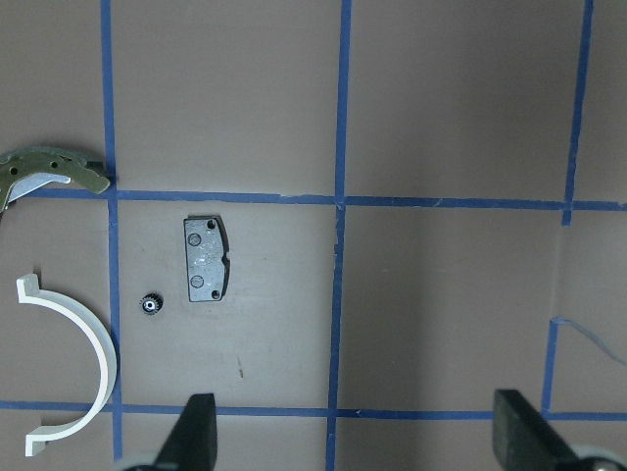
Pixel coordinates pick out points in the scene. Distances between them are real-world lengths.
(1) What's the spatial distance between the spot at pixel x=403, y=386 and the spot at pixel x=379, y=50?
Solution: 36.0 centimetres
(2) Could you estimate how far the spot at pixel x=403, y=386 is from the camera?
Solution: 50.8 centimetres
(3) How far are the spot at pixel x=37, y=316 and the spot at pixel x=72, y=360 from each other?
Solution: 6.1 centimetres
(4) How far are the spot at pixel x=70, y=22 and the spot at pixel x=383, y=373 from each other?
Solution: 49.0 centimetres
